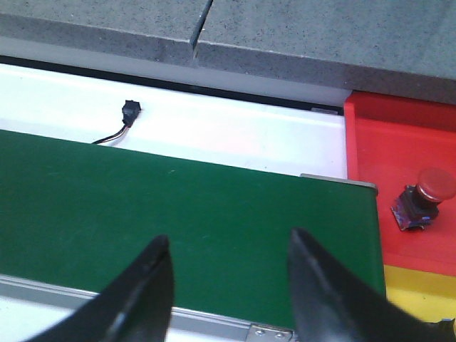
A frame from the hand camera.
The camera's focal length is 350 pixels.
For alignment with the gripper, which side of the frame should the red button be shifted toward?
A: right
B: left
B
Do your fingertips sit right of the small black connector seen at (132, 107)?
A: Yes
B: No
A
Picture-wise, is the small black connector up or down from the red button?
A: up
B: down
A
